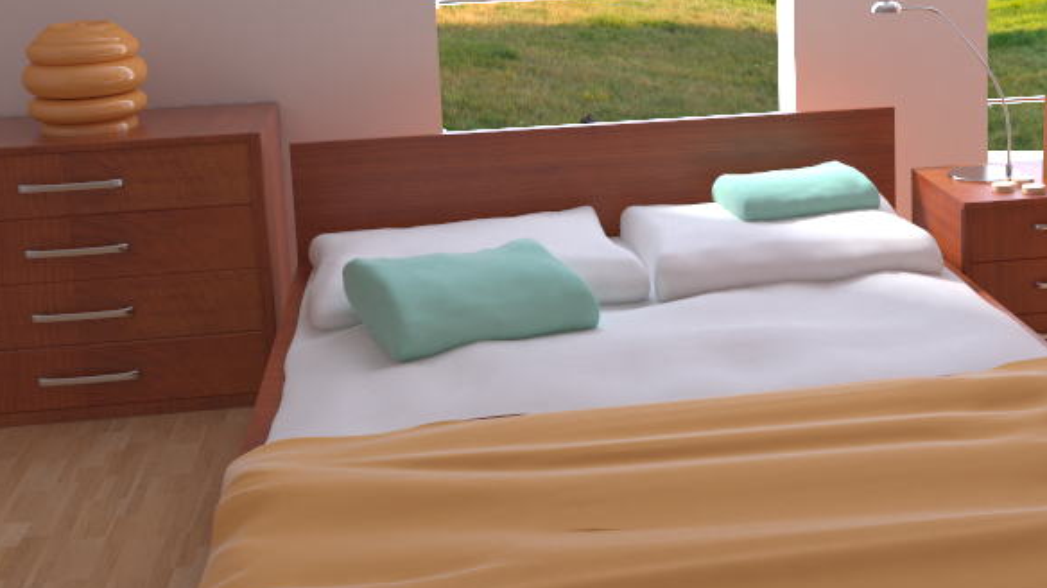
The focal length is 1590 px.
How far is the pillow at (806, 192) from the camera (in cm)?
358.3
